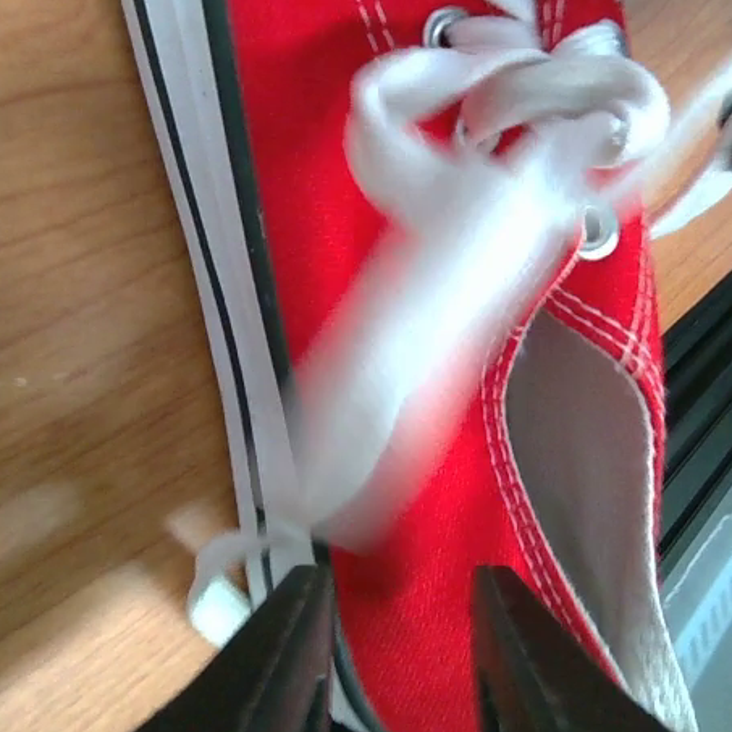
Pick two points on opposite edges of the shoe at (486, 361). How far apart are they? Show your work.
True size: about 7.9 cm
Edge pixels: (216, 374), (660, 354)
Apparent size = sqrt((660 - 216)^2 + (374 - 354)^2) = 444 px
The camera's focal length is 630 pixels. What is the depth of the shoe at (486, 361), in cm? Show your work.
Depth = focal length * true size / apparent size = 630 * 7.9 / 444 = 11.2 cm
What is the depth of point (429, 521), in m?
0.106
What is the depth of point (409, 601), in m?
0.104
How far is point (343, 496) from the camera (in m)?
0.102
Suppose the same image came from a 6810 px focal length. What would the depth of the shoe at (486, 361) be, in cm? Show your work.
Depth = focal length * true size / apparent size = 6810 * 7.9 / 444 = 121.2 cm
